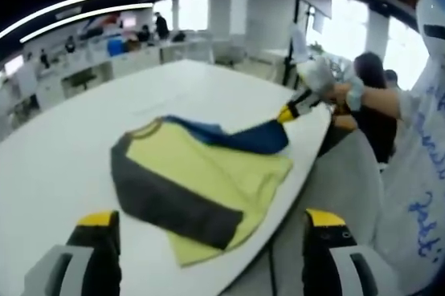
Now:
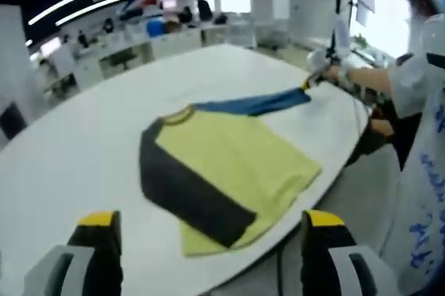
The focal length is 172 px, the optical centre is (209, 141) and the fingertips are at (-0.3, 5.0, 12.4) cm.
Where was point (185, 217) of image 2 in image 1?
[171, 227]
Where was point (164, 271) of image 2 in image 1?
[161, 286]
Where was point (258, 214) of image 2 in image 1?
[245, 212]
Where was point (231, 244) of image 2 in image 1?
[225, 245]
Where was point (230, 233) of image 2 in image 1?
[222, 234]
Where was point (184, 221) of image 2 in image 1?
[170, 232]
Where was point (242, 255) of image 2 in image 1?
[238, 255]
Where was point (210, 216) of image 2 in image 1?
[197, 220]
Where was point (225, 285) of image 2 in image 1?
[229, 289]
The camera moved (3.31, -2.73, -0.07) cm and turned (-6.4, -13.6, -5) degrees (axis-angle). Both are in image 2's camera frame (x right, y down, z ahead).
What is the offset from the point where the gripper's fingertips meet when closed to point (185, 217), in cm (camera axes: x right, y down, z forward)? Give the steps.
In image 1: (171, 227)
Lens distortion: too large to triangulate
Depth: about 30.4 cm
Right of the camera: about -4.6 cm
Down from the camera: about 14.6 cm
From the fingertips = (right, down, depth) - fingertips = (-4.6, 14.6, 30.4) - (-0.3, 5.0, 12.4) = (-4.3, 9.6, 18.0) cm
Between the fingers? no
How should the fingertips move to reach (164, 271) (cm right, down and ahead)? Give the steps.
In image 1: (161, 286)
Lens distortion: too large to triangulate
Depth: about 23.1 cm
Right of the camera: about -8.1 cm
Down from the camera: about 23.1 cm
From the fingertips = (right, down, depth) - fingertips = (-8.1, 23.1, 23.1) - (-0.3, 5.0, 12.4) = (-7.8, 18.1, 10.7) cm
Between the fingers? no
